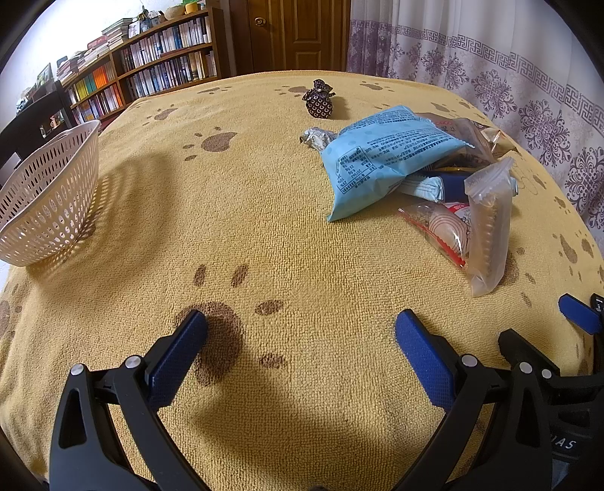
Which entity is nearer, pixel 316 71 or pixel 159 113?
pixel 159 113

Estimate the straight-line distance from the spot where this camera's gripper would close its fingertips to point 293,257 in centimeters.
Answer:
2.9

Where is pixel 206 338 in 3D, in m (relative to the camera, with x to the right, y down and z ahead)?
(-0.047, 0.046, 0.104)

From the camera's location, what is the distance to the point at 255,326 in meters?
0.110

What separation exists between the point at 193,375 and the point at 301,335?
2.29 inches

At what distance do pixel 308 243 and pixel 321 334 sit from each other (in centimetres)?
5.5

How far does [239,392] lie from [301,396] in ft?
0.094

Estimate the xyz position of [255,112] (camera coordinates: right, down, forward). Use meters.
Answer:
(-0.056, -0.172, 0.257)

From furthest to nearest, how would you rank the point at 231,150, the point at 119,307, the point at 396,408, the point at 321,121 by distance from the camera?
the point at 321,121
the point at 231,150
the point at 119,307
the point at 396,408

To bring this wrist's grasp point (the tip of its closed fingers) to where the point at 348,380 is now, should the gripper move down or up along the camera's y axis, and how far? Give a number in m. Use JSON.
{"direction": "down", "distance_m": 0.027}

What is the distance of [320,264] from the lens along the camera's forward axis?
0.427ft

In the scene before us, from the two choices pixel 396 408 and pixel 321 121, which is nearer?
pixel 396 408

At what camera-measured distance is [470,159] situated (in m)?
0.130

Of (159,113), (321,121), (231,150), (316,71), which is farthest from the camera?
(316,71)

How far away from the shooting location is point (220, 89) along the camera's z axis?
0.332 m

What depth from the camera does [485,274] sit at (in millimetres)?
106

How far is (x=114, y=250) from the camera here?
0.133m

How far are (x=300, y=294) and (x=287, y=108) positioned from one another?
9.76 inches

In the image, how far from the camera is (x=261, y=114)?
0.824 feet

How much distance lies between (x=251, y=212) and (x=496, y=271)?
16.4 cm

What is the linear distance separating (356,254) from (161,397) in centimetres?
12.1

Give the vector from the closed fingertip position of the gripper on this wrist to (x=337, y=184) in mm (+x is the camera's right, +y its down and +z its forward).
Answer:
(22, -72, 3)

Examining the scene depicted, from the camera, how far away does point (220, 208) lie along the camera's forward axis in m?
0.156

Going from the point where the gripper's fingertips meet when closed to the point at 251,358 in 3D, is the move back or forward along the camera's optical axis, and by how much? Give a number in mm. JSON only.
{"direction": "back", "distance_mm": 30}

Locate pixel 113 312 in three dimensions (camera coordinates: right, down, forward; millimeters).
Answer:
(-117, 41, 107)

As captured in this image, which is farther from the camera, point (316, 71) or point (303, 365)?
point (316, 71)

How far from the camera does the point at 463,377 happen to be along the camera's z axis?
5.5 cm
